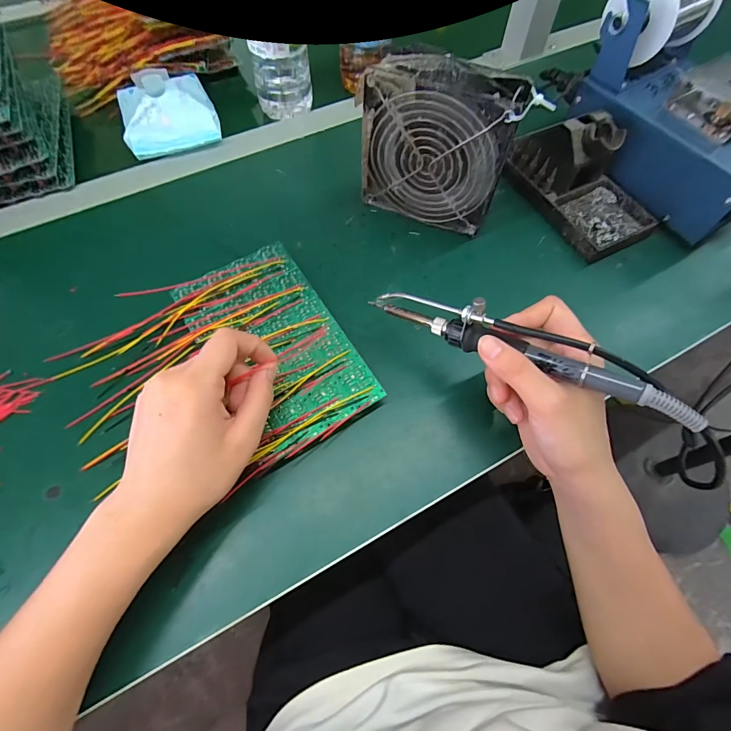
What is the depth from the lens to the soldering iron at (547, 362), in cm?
24.4
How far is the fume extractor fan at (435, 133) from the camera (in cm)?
33.0
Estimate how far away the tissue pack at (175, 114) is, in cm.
41.7
